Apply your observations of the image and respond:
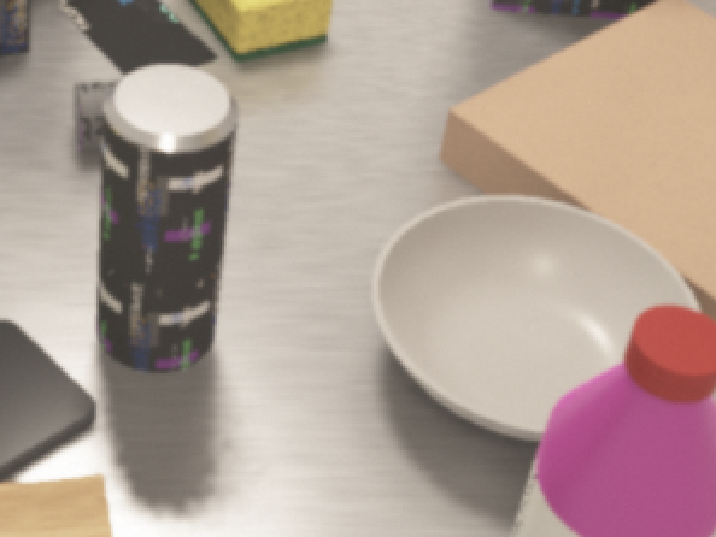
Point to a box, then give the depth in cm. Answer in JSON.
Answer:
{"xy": [697, 155], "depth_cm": 81.8}

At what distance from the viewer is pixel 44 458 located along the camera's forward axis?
2.201ft

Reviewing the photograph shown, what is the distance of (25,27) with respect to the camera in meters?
0.852

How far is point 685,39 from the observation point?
890 mm

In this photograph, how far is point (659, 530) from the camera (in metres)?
0.535

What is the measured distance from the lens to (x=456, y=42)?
92.1cm

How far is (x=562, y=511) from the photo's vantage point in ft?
1.802

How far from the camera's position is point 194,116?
2.069 feet
